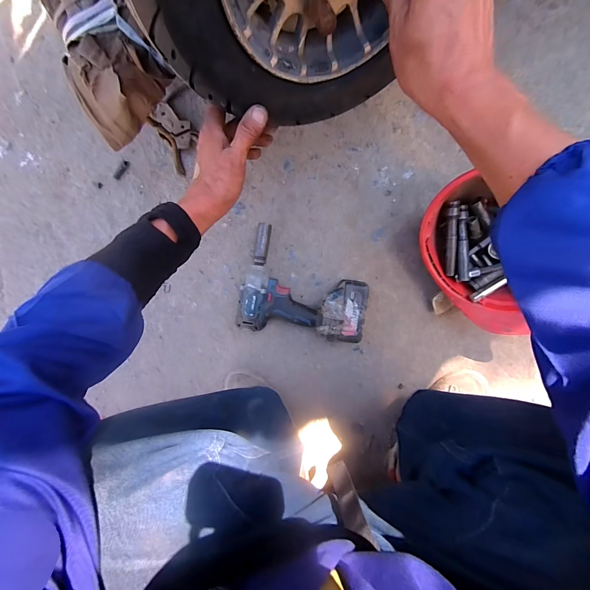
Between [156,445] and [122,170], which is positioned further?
[122,170]

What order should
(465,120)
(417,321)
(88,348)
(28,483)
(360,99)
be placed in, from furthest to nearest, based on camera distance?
1. (417,321)
2. (360,99)
3. (88,348)
4. (465,120)
5. (28,483)

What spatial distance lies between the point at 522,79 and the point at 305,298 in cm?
56.0

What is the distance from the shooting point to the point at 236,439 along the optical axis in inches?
13.12

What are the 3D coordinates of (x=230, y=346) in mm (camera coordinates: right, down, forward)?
(-139, 109, 635)

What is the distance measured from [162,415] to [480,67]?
0.44m

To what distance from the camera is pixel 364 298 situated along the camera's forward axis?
529 millimetres

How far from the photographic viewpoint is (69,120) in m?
0.61

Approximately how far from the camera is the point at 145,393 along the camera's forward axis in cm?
65.3

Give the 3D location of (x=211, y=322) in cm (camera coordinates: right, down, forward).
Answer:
(-17.9, 5.8, 63.4)

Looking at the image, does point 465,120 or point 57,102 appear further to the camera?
point 57,102

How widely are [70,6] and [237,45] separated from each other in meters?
0.27

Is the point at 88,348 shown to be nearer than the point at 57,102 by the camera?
Yes

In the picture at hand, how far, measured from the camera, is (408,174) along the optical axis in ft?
1.88

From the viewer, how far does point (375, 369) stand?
0.61 meters

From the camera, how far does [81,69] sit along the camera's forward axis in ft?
1.15

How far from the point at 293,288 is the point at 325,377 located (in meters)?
0.20

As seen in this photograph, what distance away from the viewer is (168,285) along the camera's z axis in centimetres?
63.0

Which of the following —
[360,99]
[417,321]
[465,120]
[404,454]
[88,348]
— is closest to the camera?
[465,120]

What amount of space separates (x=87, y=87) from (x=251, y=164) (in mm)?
291

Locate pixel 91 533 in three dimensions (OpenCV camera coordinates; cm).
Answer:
(-13.4, 15.8, 19.7)

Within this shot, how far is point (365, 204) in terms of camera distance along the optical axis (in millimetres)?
586

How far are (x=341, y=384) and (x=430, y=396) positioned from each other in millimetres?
181
